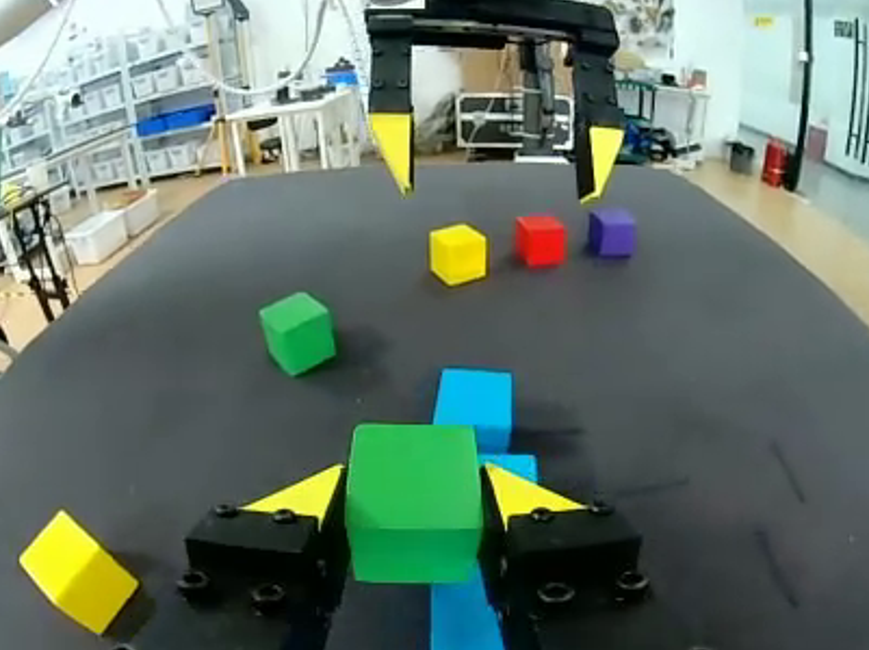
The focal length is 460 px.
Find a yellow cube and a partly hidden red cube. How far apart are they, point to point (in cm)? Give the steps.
Yellow cube: at (456, 245), depth: about 31.0 cm
Partly hidden red cube: at (538, 232), depth: about 32.9 cm
Gap in the image plane: about 6.4 cm
Depth gap = 32.9 - 31.0 = 1.9 cm
Distance = sqrt(gap in the image plane^2 + depth gap^2) = sqrt(6.4^2 + 1.9^2) = 6.7 cm
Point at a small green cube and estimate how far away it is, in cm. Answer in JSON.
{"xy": [412, 510], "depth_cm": 8.8}
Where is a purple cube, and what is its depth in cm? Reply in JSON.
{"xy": [612, 224], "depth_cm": 33.8}
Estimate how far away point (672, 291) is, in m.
0.300
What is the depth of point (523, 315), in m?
0.283
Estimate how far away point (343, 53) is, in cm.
358.9
